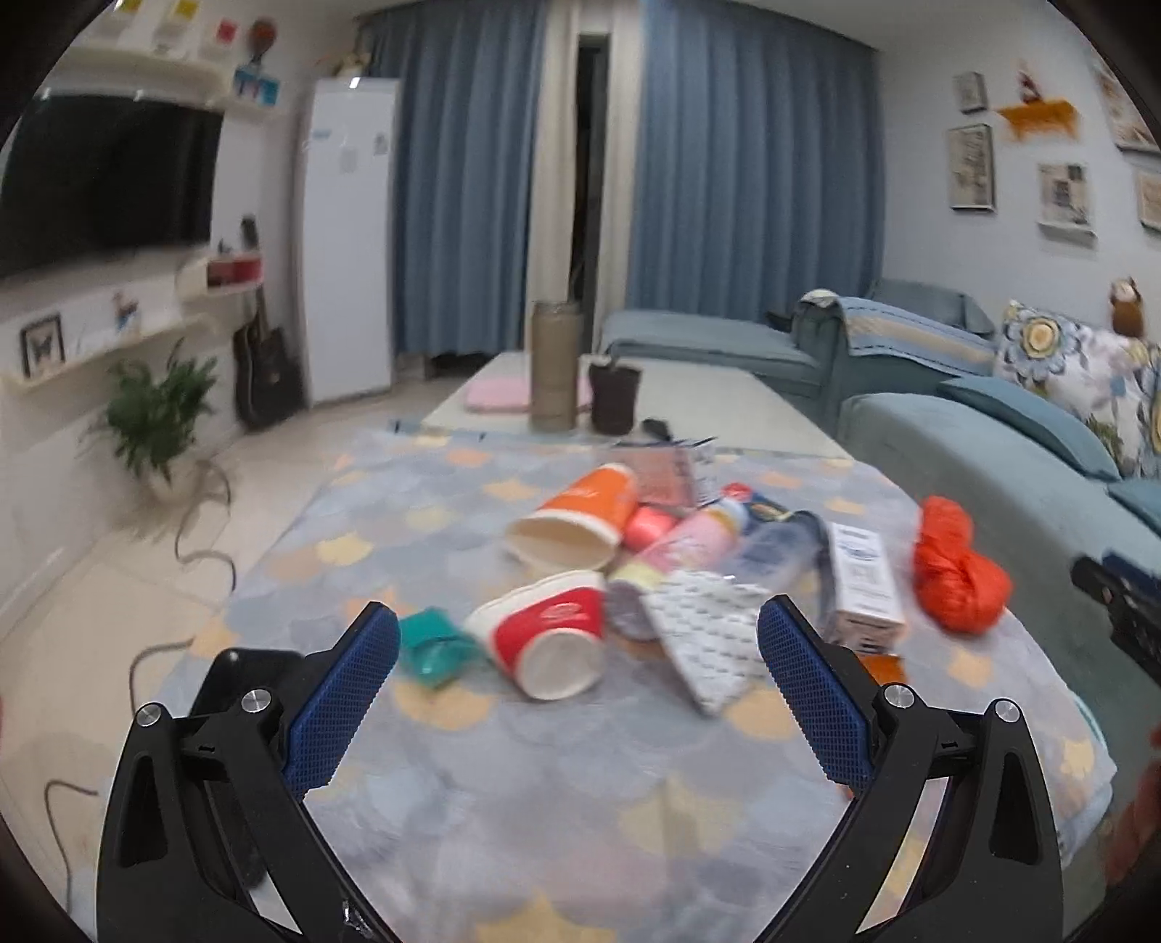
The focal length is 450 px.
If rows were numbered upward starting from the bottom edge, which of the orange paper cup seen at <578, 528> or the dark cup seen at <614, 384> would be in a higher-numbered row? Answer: the dark cup
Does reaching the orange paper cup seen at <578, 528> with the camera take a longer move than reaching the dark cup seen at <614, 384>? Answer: no
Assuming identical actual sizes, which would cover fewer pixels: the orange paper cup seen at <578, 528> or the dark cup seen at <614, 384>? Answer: the dark cup
